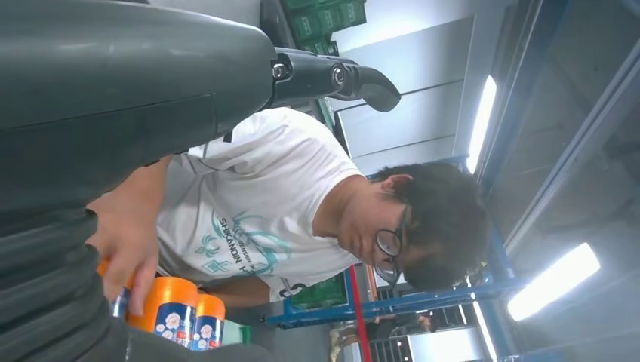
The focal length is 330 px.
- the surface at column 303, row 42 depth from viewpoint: 243 centimeters.
